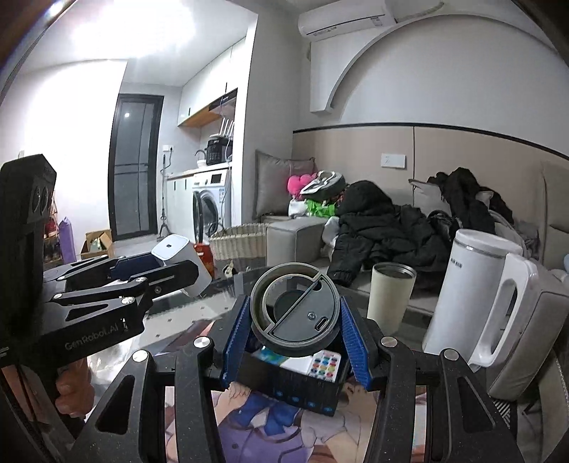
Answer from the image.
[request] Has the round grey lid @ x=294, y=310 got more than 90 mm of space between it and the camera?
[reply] Yes
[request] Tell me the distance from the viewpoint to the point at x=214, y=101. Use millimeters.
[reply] It's about 1843 mm away.
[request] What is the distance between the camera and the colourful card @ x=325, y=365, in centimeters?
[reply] Around 26.6 cm.
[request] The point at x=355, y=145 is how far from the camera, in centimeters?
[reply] Roughly 141.2 cm.
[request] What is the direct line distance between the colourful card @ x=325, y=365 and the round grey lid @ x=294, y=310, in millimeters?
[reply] It comes to 202 mm.
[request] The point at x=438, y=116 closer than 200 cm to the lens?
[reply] Yes
